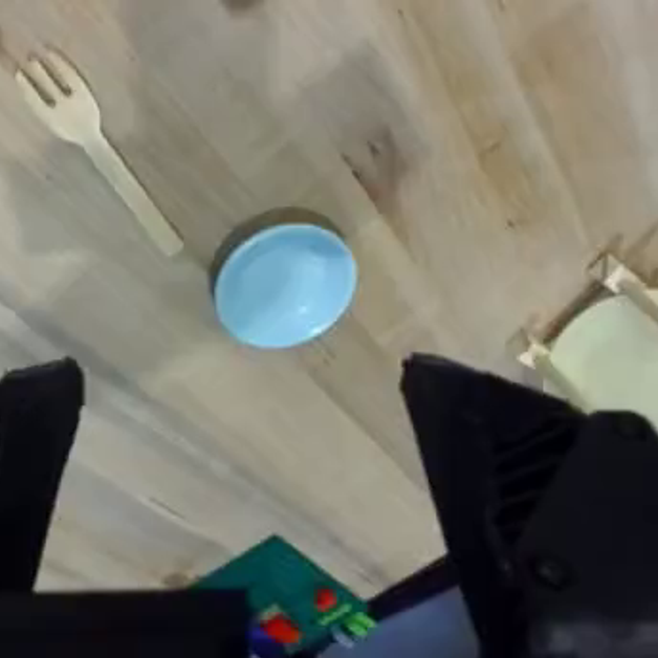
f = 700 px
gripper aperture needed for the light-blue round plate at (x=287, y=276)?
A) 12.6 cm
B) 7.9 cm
B) 7.9 cm
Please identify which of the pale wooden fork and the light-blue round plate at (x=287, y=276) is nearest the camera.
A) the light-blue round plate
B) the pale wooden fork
B) the pale wooden fork
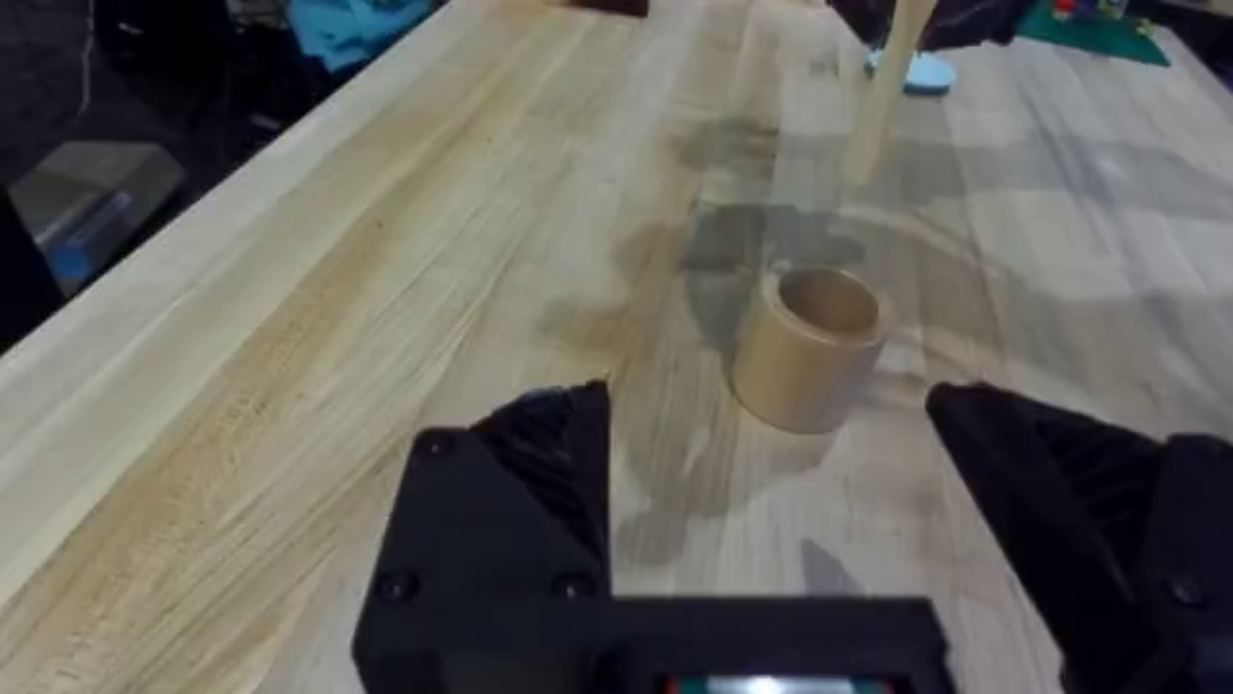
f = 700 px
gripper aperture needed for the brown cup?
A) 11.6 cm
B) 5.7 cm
B) 5.7 cm
